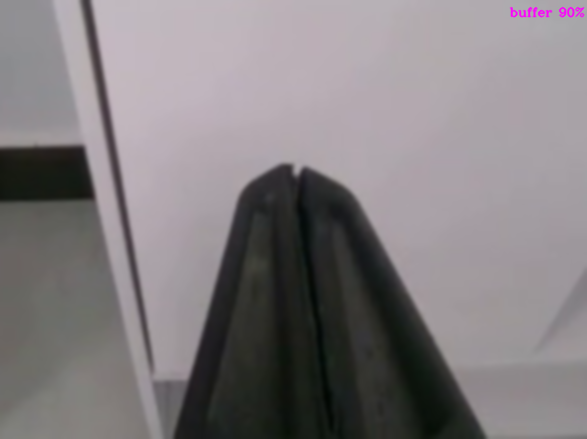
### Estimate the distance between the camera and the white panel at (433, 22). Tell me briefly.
Looks like 12.9 in.

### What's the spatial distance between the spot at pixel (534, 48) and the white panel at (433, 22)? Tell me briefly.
~1.9 in

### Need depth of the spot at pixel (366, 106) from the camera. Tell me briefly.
Looks like 14.2 in.

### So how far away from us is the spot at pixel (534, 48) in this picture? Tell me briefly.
Depth: 13.5 in.

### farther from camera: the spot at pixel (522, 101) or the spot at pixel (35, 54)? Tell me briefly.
The spot at pixel (35, 54) is deeper.

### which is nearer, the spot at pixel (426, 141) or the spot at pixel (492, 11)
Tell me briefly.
The spot at pixel (492, 11) is closer to the camera.

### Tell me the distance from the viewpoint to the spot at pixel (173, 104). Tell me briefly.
Estimated at 13.7 in.

